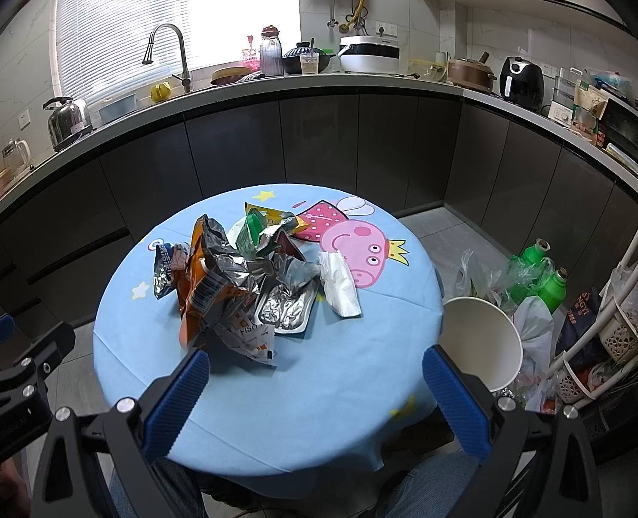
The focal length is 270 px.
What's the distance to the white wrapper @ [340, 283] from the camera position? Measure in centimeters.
34.4 centimeters
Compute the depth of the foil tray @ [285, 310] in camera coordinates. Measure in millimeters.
318 millimeters
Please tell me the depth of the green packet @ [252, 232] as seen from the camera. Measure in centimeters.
32.6 centimeters
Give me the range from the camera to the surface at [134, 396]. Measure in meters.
0.228 meters
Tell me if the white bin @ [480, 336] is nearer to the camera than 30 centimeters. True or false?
false
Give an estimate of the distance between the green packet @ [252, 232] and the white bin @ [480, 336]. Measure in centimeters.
49.7 centimeters
